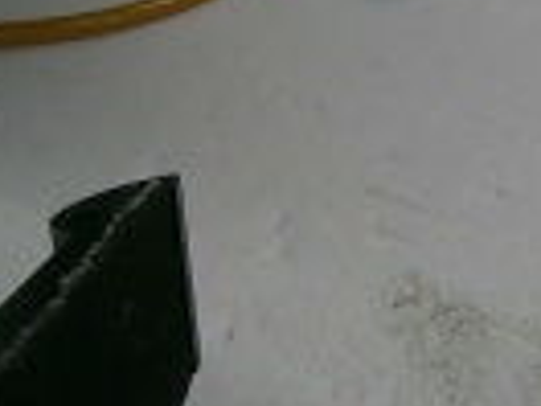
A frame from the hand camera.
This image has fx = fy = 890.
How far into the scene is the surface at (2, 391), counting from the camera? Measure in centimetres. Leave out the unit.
6.8
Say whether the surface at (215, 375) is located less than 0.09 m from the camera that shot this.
no
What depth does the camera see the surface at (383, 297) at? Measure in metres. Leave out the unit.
0.161
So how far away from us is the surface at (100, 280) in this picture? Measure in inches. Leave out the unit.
3.3
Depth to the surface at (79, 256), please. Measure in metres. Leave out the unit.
0.082
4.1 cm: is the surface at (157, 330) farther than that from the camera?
yes
